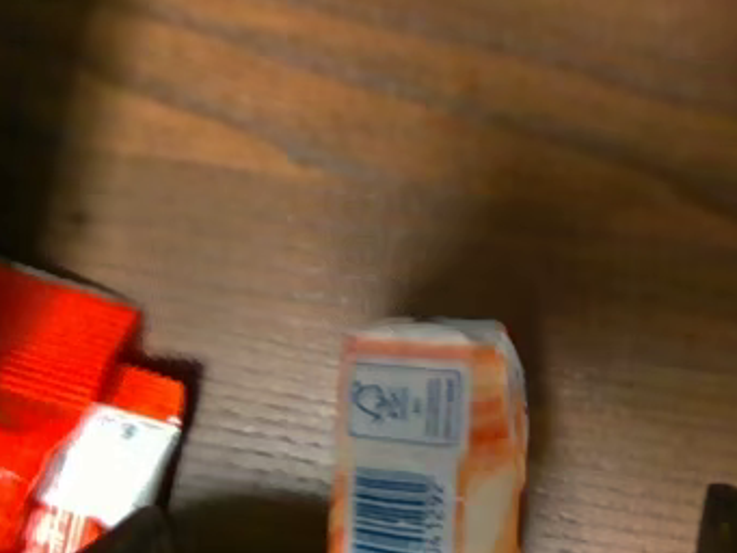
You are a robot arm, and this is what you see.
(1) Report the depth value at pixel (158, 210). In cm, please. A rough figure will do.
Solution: It's about 17 centimeters away.
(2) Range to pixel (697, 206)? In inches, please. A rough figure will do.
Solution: Estimated at 6 inches.
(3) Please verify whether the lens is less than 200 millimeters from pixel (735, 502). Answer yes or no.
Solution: yes
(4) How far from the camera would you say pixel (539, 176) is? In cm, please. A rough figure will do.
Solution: 15 centimeters, roughly.
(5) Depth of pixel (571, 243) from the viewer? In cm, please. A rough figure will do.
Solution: About 15 centimeters from the camera.
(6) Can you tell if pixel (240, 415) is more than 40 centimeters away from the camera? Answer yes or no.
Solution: no
